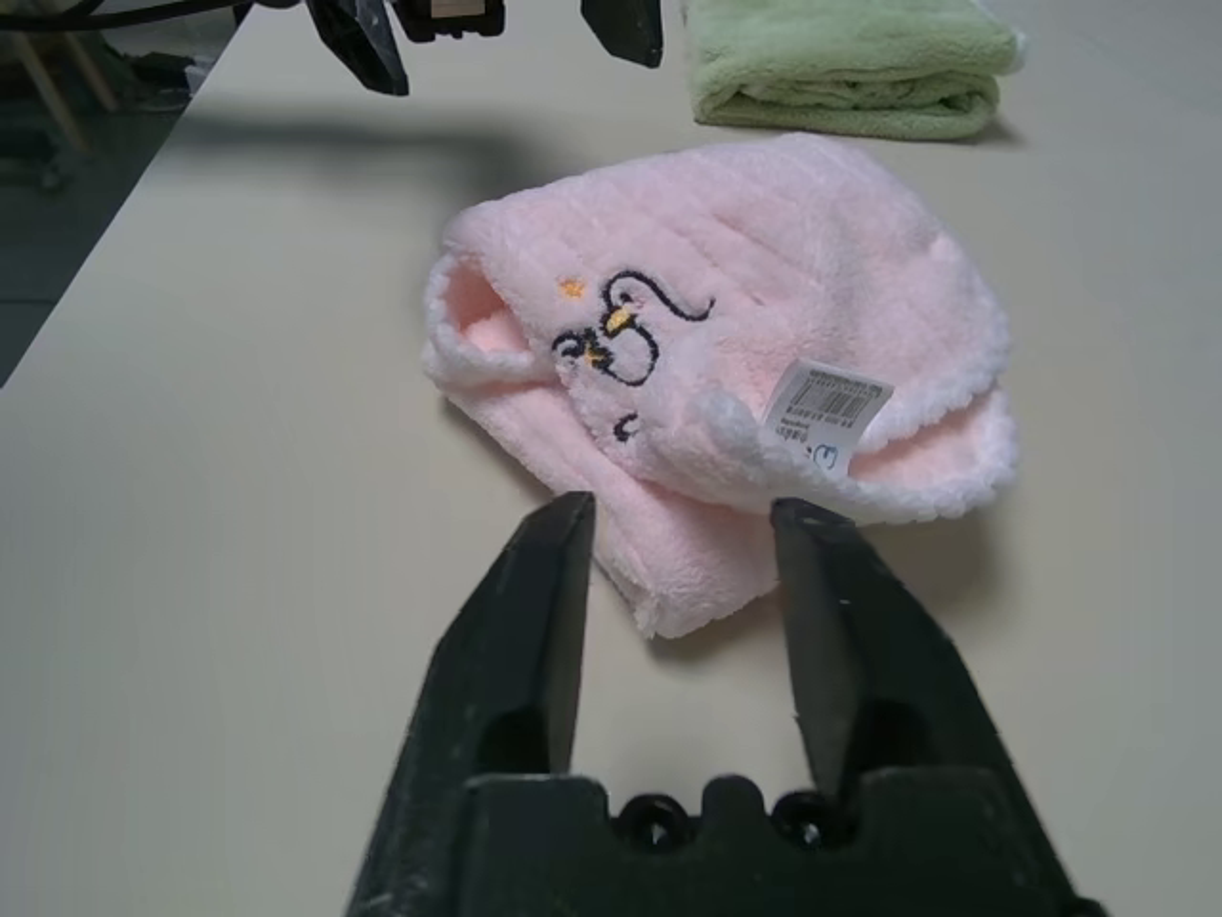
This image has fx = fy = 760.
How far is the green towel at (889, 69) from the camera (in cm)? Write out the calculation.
True span ≈ 16.9 cm
Edge pixels: (692, 69), (1011, 69)
Span in the image = 1011 − 692 = 319 px
Depth = focal length × true span / span in the image = 760 × 16.9 / 319 = 40.3 cm
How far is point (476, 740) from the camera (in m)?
0.074
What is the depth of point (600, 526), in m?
0.198
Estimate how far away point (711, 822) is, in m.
0.061
